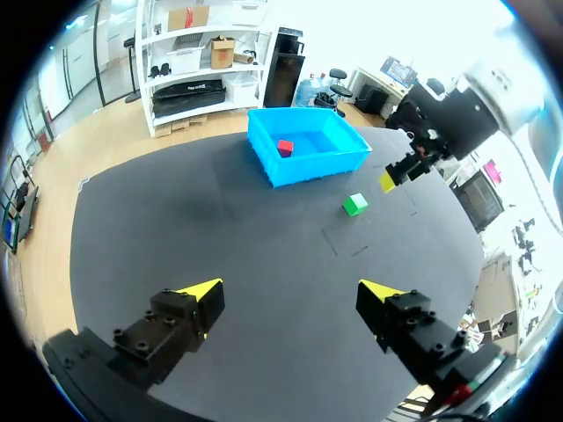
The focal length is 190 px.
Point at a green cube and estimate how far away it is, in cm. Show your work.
Location: (354, 206)
Endpoints: (346, 210), (364, 198)
Size in the image = √((364 - 346)² + (210 - 198)²) = 22 px
True size ≈ 4.0 cm
Depth = focal length × true size / size in the image = 190 × 4.0 / 22 = 34.5 cm
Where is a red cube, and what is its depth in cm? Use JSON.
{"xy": [284, 145], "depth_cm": 34.3}
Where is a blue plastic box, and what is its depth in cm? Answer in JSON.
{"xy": [332, 147], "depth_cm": 43.4}
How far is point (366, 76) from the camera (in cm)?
197.0
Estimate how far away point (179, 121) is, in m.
1.34
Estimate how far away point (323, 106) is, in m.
1.76
